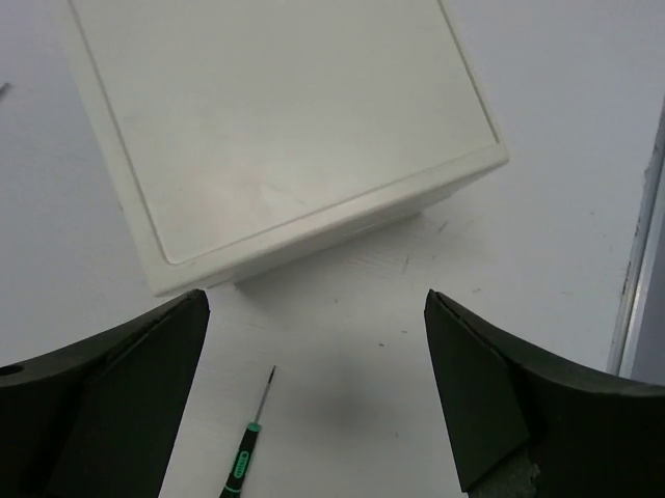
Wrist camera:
Straight-line distance, gripper fingertips to the dark mini screwdriver?
1: 15.8 cm
2: 23.6 cm
2
